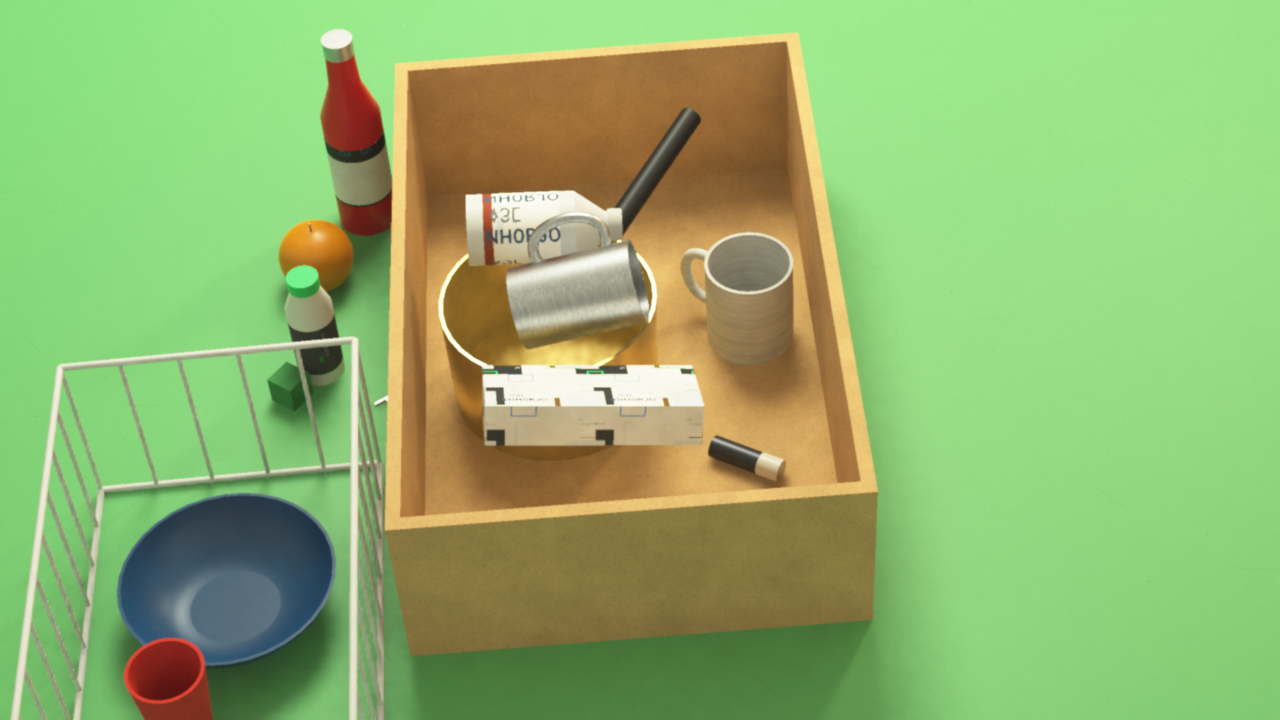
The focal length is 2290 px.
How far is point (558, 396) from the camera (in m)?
1.961
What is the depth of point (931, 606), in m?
1.981
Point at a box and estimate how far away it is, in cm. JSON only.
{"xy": [591, 405], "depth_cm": 194.6}
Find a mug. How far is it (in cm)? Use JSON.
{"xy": [576, 288], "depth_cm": 202.8}
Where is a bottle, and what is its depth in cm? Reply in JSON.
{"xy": [355, 142], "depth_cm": 225.4}
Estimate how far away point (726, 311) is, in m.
2.143
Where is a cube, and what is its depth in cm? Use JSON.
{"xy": [289, 386], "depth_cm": 216.3}
